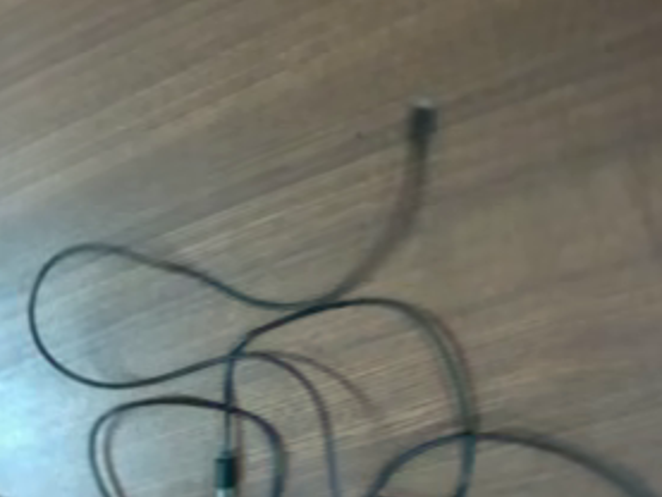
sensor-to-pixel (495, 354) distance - 43.0 cm
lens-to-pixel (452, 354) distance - 43.3 cm
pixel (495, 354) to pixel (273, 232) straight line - 13.9 cm
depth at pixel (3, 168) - 48.6 cm
